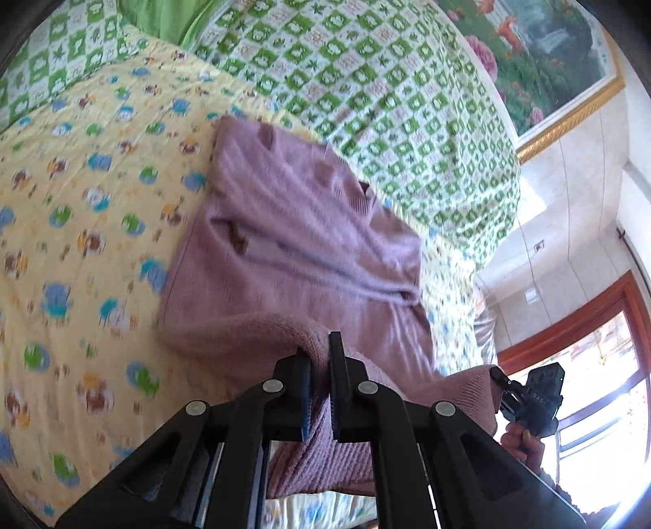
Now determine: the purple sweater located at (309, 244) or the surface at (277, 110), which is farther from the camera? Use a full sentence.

Of the two, the purple sweater located at (309, 244) and the surface at (277, 110), the farther is the surface at (277, 110).

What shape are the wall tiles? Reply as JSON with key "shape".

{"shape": "rectangular"}

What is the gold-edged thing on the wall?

A framed picture

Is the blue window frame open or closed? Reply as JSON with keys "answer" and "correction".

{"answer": null, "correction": "The window frame is reddish-brown, not blue."}

